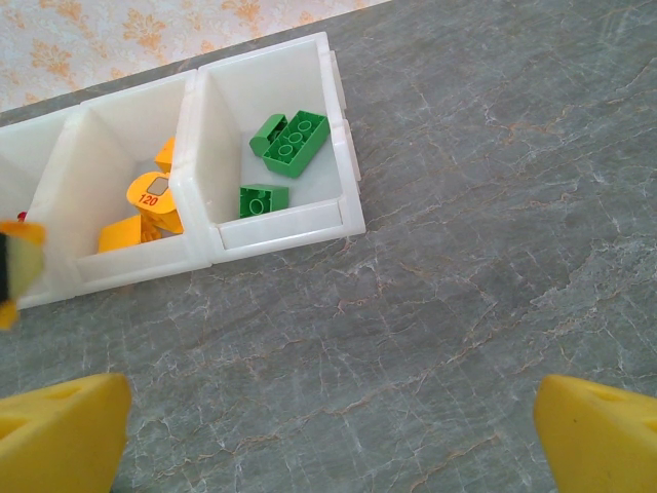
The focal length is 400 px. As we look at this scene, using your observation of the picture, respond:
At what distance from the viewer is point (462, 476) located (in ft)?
0.72

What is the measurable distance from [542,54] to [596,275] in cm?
23.9

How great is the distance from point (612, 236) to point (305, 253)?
220 millimetres

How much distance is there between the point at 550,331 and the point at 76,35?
646 millimetres

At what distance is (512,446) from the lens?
22.2 cm

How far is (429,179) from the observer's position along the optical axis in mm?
335

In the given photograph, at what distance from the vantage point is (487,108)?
1.190ft

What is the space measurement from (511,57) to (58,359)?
1.616 feet

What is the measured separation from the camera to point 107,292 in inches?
13.79

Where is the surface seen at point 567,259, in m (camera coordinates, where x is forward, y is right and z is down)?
(0.271, 0.160, 0.011)

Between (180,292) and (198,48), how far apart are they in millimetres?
388

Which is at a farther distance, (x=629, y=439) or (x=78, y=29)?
(x=78, y=29)

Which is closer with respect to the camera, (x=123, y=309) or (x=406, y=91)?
(x=123, y=309)

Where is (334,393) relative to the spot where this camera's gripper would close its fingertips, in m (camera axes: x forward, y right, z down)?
(0.166, 0.001, 0.063)

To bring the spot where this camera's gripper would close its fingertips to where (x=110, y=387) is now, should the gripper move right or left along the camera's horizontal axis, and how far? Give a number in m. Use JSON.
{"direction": "left", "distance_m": 0.048}

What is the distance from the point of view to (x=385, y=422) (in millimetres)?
244

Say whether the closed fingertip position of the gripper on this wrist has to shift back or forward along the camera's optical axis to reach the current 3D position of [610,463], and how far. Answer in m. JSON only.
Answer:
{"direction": "back", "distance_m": 0.023}

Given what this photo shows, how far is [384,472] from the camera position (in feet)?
0.75

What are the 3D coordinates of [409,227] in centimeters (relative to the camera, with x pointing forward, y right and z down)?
(31.4, 6.0, -1.2)

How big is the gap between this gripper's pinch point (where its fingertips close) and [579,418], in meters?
0.05

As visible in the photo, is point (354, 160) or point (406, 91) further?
point (406, 91)

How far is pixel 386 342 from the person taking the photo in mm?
270

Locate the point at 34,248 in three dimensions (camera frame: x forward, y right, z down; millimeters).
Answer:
(234, -176, 3)

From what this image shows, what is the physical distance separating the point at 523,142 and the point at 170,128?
0.33 meters

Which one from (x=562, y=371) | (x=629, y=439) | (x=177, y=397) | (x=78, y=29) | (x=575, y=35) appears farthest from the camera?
(x=78, y=29)

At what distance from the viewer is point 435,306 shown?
27.5 centimetres

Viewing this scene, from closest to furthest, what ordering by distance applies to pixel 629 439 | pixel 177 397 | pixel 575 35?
pixel 629 439, pixel 177 397, pixel 575 35
